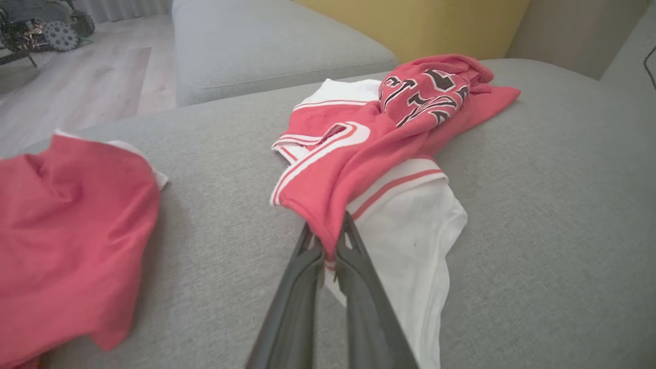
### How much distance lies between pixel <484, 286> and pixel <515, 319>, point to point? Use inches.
My estimate is 1.1 inches.

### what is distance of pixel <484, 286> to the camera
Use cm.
The camera is 18.1 centimetres from pixel <484, 286>.

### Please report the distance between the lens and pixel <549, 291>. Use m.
The camera is 0.183 metres from pixel <549, 291>.

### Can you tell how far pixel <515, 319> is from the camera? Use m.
Looks like 0.171 metres.

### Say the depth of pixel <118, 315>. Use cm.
13.6 centimetres or so.

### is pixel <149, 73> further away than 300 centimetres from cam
no

